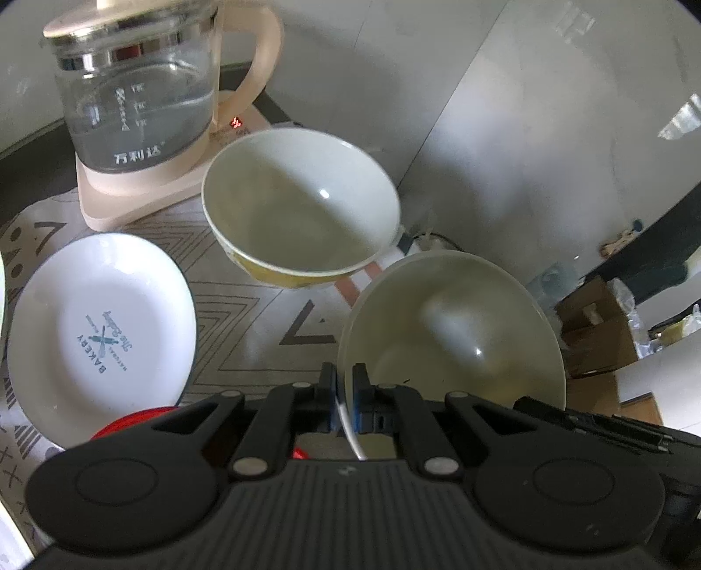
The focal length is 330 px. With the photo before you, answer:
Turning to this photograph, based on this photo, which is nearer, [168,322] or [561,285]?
[168,322]

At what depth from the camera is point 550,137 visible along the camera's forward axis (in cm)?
60.2

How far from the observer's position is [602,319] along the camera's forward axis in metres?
0.94

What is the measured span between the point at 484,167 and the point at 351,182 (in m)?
0.68

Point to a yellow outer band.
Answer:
(281,277)

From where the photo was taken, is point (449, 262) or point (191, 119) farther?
point (191, 119)

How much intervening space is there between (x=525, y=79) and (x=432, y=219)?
507 mm

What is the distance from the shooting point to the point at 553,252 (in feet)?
2.42

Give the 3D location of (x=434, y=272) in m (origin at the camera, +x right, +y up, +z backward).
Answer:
(0.057, 0.013, -0.207)

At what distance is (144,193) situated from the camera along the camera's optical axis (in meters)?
0.26

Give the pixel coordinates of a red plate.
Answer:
[132,419]

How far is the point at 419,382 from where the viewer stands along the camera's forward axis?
0.22 m

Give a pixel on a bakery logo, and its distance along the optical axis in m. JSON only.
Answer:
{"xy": [101, 333], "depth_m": 0.214}

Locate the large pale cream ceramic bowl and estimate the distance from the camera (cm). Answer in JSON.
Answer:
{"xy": [456, 333], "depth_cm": 23.2}

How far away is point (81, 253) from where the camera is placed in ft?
0.70

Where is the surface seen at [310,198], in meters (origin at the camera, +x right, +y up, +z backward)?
(-0.036, 0.093, -0.316)

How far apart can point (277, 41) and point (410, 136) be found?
26.82 inches

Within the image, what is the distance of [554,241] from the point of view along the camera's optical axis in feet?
2.37

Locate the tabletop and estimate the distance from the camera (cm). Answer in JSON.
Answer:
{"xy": [246, 303], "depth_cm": 26.6}

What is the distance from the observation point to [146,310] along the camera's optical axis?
0.23m

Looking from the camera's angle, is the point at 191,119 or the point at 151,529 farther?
the point at 191,119

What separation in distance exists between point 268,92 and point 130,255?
0.38 meters
